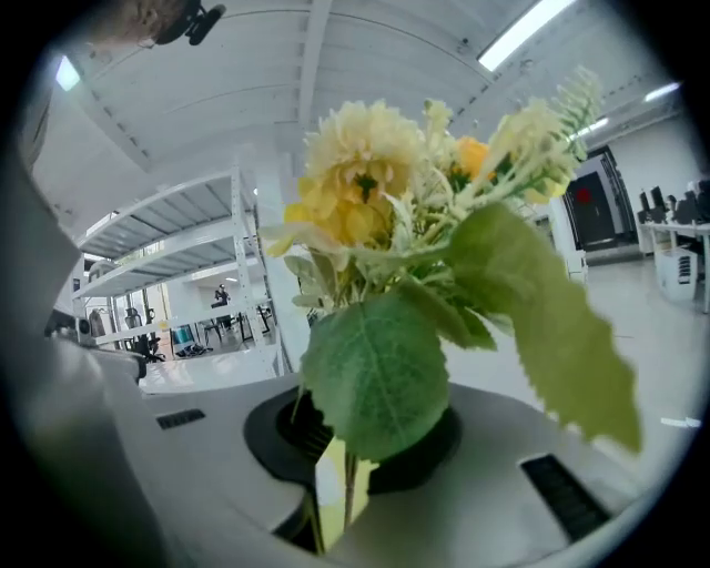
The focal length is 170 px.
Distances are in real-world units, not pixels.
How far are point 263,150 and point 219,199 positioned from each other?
29.11 inches

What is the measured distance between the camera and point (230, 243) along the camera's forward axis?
94.0 cm

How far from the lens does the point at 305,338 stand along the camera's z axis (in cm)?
132.2

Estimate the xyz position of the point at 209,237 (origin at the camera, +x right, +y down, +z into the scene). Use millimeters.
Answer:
(-841, -243, 767)

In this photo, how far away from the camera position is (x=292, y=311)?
131.2 centimetres

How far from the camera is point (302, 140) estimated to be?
1544 mm

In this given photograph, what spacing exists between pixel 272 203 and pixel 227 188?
0.414 meters

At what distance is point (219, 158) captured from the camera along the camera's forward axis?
1271mm

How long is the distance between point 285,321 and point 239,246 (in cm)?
71.2

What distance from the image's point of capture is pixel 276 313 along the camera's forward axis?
1.282 metres

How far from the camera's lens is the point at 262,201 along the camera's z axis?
1291 mm

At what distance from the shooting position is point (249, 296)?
0.822m

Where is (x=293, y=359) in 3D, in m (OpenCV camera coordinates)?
(-0.519, 0.675, 1.283)

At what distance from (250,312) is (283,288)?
50.3 cm

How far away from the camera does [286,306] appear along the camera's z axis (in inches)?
51.36

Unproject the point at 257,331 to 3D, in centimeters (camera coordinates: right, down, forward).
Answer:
(-53.5, 28.2, 82.3)
